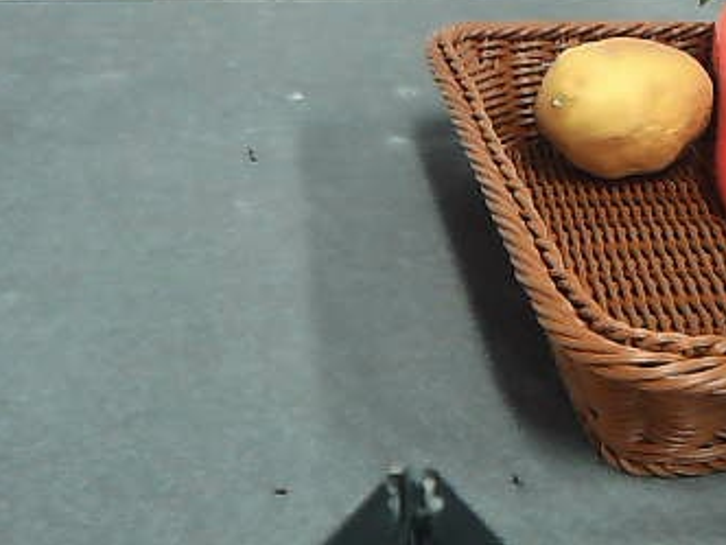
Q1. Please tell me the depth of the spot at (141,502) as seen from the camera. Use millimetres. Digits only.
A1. 298

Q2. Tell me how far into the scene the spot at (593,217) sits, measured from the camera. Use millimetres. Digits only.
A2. 436

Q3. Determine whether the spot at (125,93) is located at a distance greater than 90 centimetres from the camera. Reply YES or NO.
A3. NO

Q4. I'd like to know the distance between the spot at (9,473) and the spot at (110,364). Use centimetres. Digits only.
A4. 6

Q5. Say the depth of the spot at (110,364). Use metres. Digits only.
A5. 0.36

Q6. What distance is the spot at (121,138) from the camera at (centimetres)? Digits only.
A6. 52

